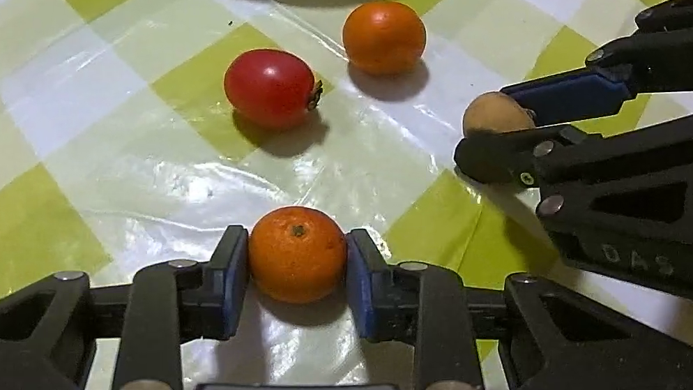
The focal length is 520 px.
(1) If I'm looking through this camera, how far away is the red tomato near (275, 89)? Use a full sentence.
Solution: The range from the camera to the red tomato near (275, 89) is 18.4 centimeters.
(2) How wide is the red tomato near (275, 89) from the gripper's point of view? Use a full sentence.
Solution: The breadth of the red tomato near (275, 89) is about 3.4 centimeters.
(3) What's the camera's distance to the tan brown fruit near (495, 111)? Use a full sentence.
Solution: The depth of the tan brown fruit near (495, 111) is 17.2 centimeters.
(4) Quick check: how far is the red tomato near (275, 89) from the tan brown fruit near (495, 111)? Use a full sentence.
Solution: In the real scene, the red tomato near (275, 89) and the tan brown fruit near (495, 111) are separated by 7.8 centimeters, point to point.
